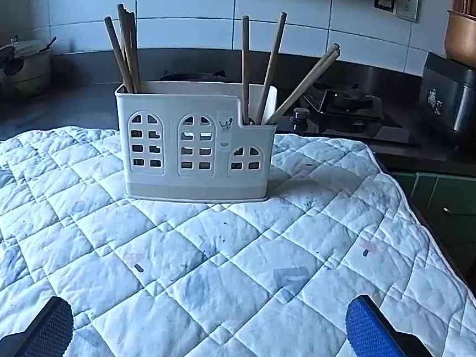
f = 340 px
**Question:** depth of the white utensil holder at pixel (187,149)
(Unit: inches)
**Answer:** 16.2 in

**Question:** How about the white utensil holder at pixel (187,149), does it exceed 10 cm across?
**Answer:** Yep

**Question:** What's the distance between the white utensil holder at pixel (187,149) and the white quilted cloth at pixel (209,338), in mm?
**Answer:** 230 mm

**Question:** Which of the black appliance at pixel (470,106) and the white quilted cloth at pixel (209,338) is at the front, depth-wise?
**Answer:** The white quilted cloth

